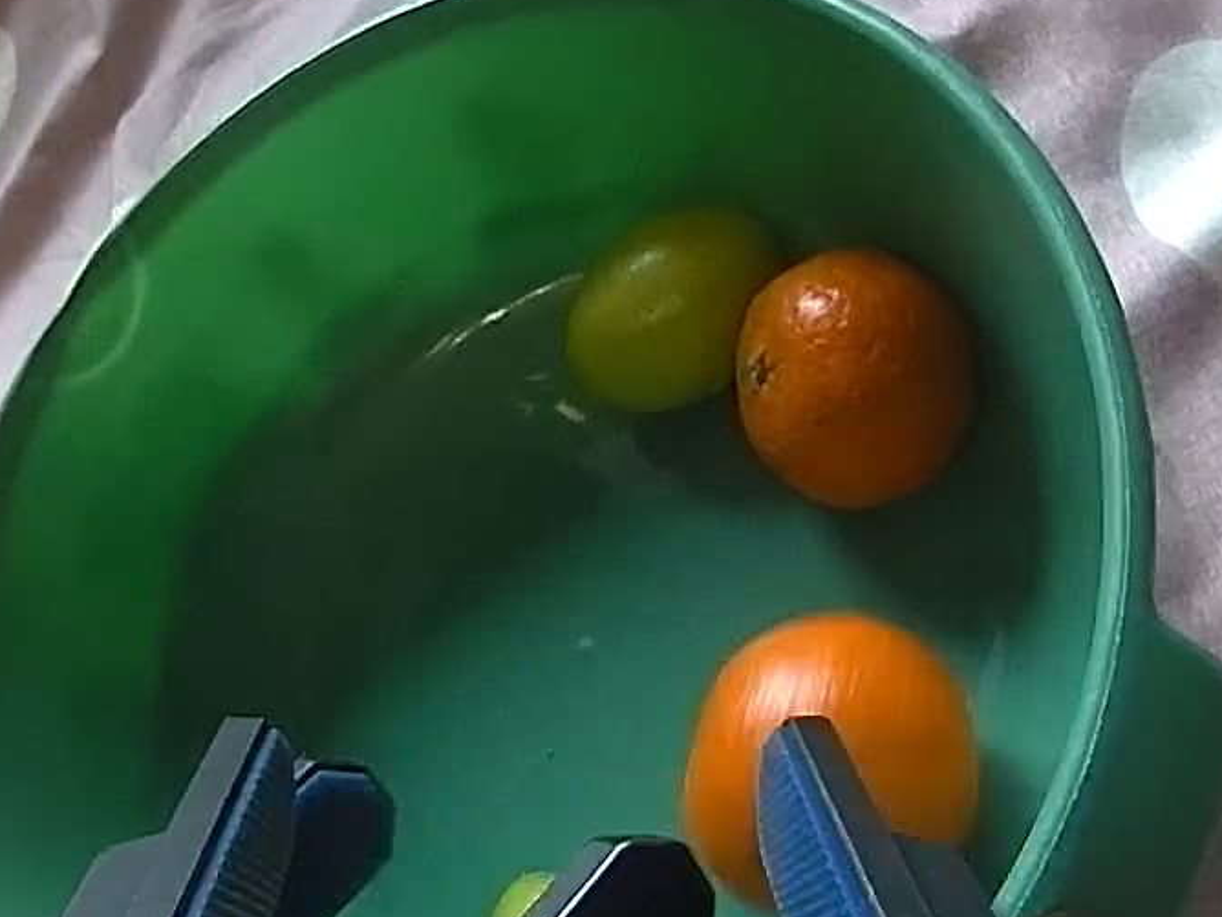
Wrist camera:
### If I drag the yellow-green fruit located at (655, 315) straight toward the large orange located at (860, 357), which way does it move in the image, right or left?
right

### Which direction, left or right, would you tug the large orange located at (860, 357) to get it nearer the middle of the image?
left

